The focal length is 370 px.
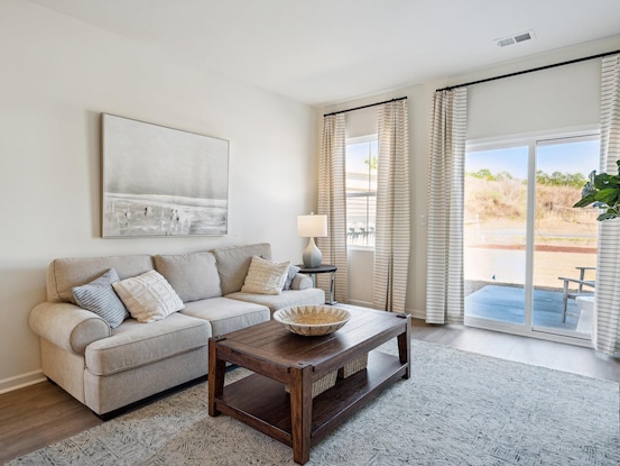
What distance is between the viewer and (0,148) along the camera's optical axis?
2.57 meters

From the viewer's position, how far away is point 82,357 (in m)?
2.25

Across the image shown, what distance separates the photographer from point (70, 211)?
2.92 meters

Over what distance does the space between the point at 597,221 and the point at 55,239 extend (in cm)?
461

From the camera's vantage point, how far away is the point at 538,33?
3103 millimetres

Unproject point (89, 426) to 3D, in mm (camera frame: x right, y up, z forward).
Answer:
(-1259, -1101, 2129)

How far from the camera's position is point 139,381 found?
2.28 meters

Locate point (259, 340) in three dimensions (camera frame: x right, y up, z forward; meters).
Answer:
(-0.30, -0.64, 2.18)

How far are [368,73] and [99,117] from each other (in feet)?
8.79

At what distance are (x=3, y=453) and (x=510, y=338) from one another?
398 cm

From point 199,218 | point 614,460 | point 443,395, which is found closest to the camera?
point 614,460

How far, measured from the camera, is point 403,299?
174 inches

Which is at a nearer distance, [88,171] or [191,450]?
[191,450]

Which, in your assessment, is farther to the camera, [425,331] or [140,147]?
[425,331]

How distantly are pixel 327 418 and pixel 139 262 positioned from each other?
2039mm

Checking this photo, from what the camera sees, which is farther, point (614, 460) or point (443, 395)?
point (443, 395)

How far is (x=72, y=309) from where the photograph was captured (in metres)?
2.44

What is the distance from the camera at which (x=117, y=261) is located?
2.96 m

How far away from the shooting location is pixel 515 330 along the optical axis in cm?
380

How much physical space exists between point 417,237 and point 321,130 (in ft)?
6.76

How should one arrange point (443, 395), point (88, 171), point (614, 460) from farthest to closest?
point (88, 171), point (443, 395), point (614, 460)

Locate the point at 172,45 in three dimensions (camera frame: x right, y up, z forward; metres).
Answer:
(-1.26, 1.71, 3.40)

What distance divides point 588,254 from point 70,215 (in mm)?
4519
